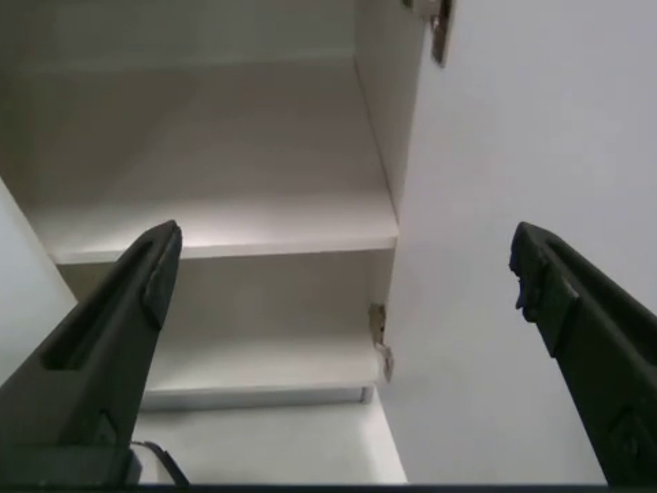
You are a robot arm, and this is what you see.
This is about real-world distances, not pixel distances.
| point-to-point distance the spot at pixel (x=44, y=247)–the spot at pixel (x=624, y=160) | 20 inches |
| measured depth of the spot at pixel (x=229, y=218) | 20 inches |
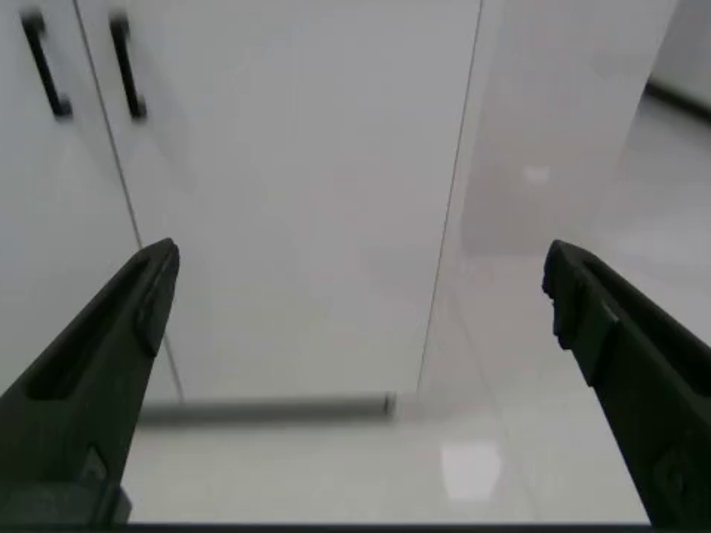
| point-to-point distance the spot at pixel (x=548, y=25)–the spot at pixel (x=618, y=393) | 46 inches |
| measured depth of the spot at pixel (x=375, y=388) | 31 inches |
